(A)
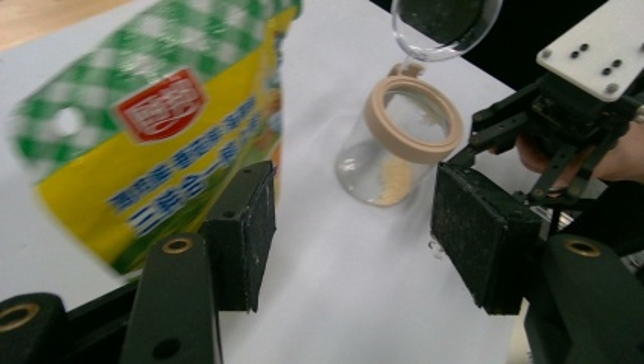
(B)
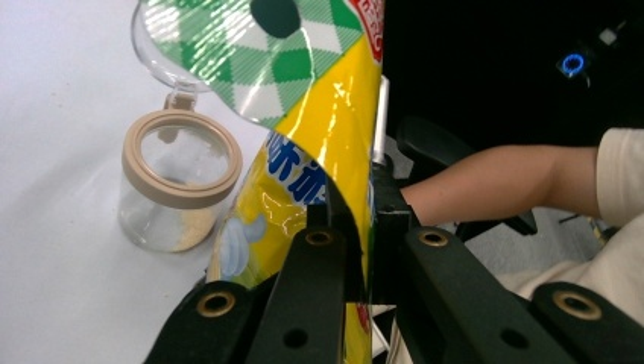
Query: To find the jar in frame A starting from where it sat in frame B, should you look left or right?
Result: right
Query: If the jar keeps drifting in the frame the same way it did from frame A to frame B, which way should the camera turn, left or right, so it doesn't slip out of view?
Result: left
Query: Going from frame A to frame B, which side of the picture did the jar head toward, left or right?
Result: left
